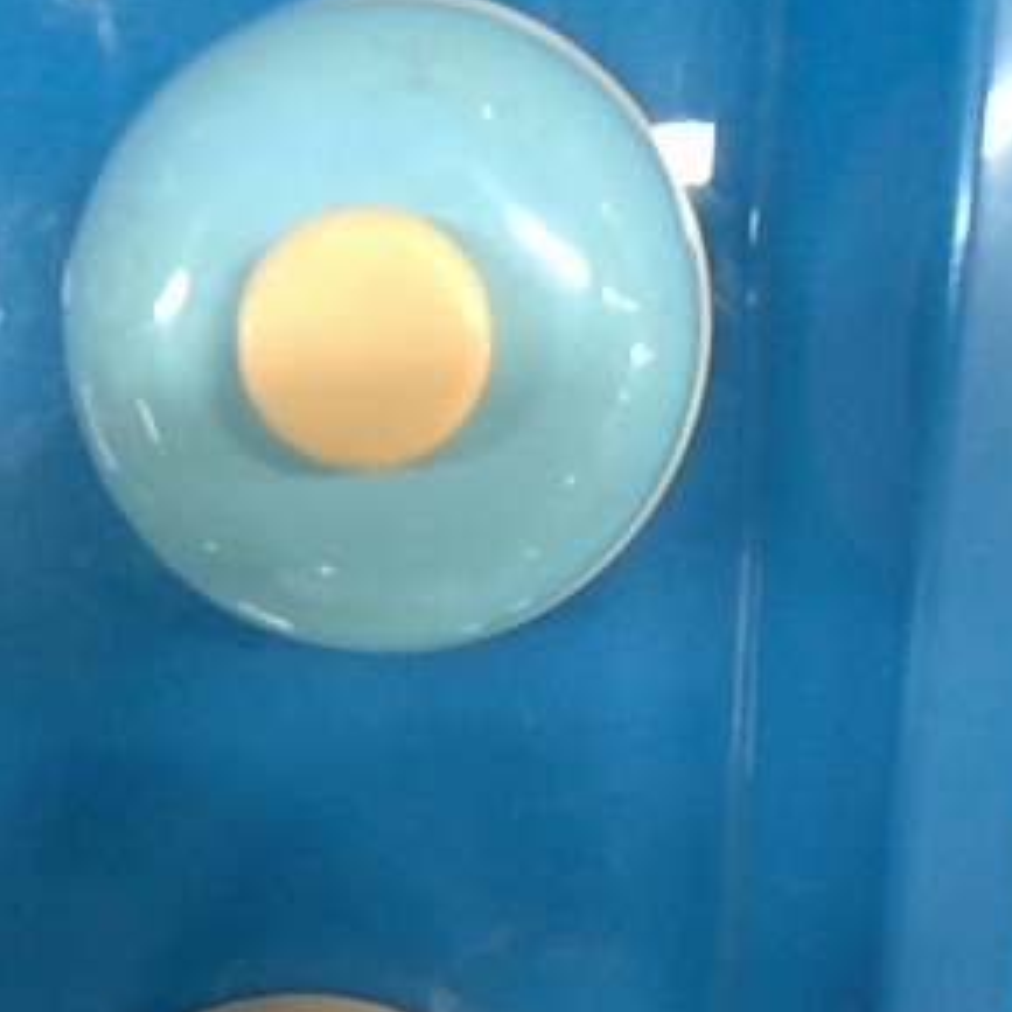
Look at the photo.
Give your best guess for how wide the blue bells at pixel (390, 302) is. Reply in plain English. To fit around the blue bells at pixel (390, 302), the fingers should spread 5.7 centimetres.
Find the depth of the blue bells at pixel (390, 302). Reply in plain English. The depth of the blue bells at pixel (390, 302) is 10.4 centimetres.
